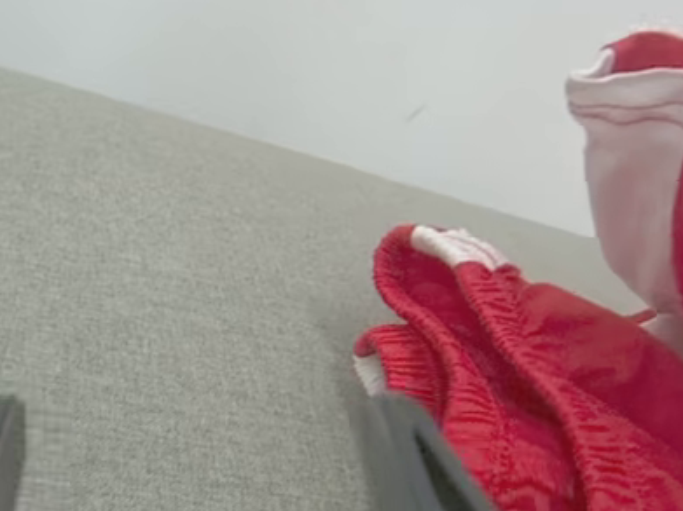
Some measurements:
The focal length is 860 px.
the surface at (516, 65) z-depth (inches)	25.5
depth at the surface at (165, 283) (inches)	10.2
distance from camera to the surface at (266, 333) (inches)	10.2
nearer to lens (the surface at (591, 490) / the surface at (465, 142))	surface at (591, 490)
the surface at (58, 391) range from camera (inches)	7.8
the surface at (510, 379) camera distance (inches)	8.9
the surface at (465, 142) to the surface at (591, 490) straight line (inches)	19.0
